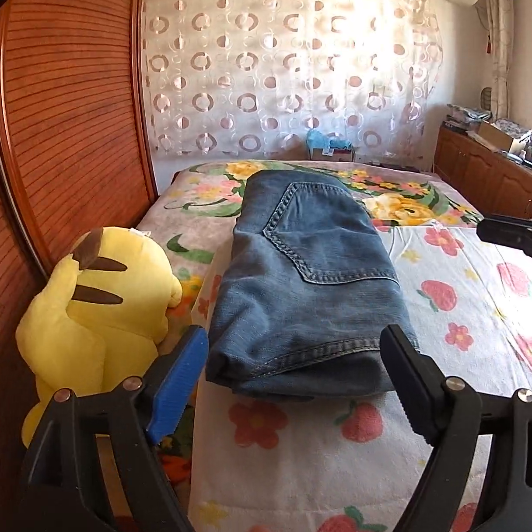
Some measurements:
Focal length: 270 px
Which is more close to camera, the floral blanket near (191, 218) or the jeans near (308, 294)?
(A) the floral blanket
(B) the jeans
(B) the jeans
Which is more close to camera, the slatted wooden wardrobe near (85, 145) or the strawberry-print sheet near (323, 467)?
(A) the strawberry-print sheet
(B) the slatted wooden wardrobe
(A) the strawberry-print sheet
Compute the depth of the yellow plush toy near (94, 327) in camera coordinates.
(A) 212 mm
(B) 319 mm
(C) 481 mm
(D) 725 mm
(B) 319 mm
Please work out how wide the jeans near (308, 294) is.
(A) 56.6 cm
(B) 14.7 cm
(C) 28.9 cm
(B) 14.7 cm
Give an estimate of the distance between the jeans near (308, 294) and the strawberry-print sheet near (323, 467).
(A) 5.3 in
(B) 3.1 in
(A) 5.3 in
